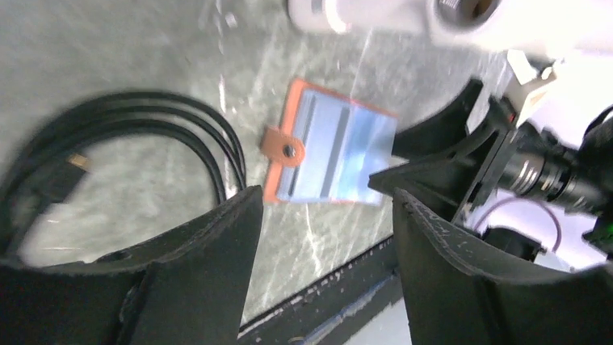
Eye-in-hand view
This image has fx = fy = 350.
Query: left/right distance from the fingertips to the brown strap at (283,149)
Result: 3.6 cm to the left
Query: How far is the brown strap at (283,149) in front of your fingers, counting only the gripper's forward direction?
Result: 8.0 cm
